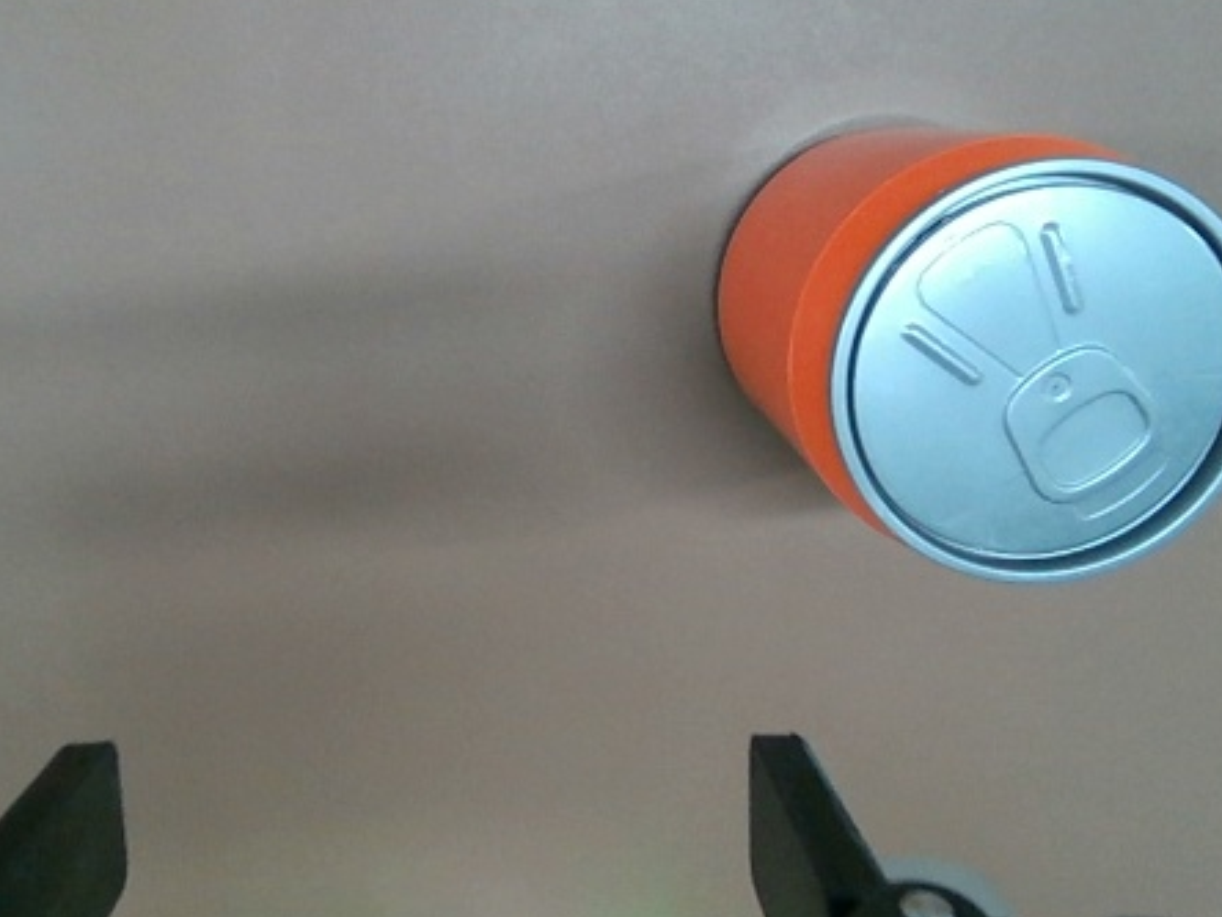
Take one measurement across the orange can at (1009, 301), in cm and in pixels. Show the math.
Physical size ~ 16.2 cm
Opposite edges: (889, 532), (1092, 144)
Apparent size = sqrt((1092 - 889)**2 + (532 - 144)**2) = 438 px
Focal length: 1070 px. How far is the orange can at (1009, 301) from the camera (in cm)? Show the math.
Distance = focal length * physical size / apparent size = 1070 * 16.2 / 438 = 39.6 cm
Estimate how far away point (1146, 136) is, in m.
0.576
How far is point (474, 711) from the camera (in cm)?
66.1
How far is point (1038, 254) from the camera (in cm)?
39.0
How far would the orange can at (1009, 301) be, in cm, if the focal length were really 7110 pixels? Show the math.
Distance = focal length * physical size / apparent size = 7110 * 16.2 / 438 = 263.0 cm
